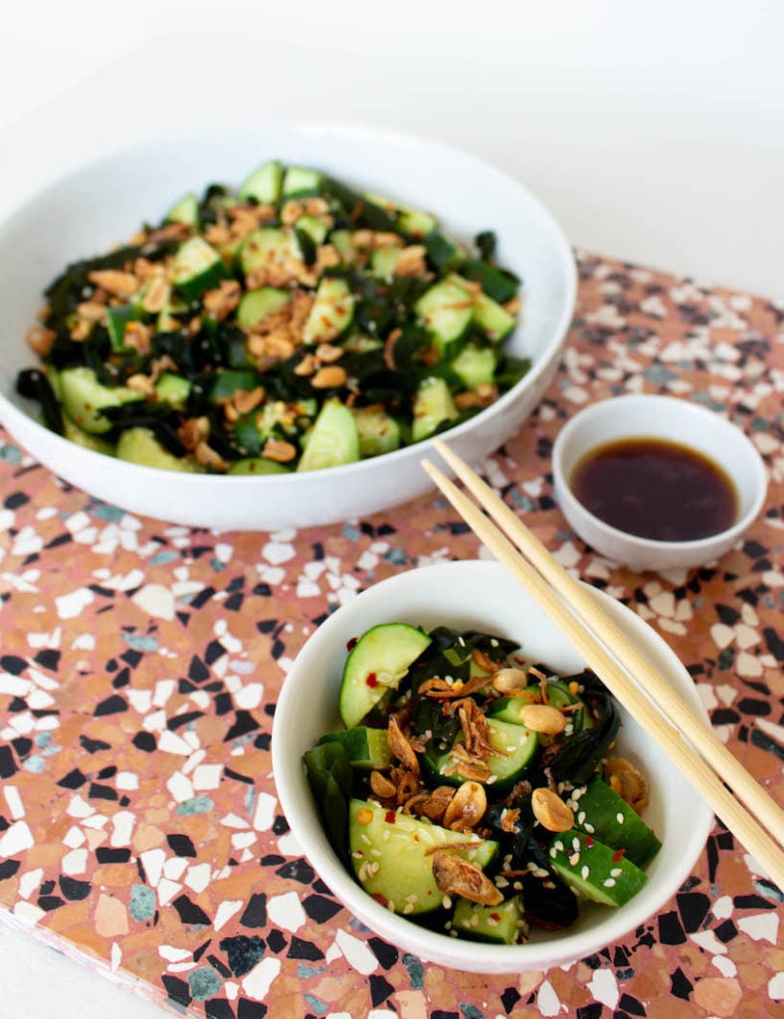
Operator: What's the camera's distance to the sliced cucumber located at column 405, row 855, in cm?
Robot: That's 39.5 cm.
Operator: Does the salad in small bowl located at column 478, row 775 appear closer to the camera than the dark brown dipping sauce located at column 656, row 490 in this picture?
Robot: Yes
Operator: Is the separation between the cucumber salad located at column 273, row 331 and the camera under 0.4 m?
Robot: No
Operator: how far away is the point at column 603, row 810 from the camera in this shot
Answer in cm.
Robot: Depth: 40.0 cm.
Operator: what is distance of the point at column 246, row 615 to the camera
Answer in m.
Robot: Maybe 0.507 m.
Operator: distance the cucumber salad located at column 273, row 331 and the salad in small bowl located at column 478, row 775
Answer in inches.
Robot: Straight line: 9.0 in.
